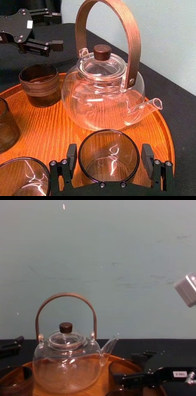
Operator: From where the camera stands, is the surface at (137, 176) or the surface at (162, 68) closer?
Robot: The surface at (137, 176)
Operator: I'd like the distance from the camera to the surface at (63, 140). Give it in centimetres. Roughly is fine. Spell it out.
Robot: Twenty-six centimetres
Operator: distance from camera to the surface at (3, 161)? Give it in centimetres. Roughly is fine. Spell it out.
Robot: Twenty-three centimetres
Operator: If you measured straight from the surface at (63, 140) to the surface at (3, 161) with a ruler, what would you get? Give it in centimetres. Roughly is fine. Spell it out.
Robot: Nine centimetres
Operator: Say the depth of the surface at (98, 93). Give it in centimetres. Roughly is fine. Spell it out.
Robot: Twenty-three centimetres
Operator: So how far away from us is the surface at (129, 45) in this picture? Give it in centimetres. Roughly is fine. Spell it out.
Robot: Eighteen centimetres
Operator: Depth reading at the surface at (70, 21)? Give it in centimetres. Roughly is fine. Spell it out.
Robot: Eighty-six centimetres
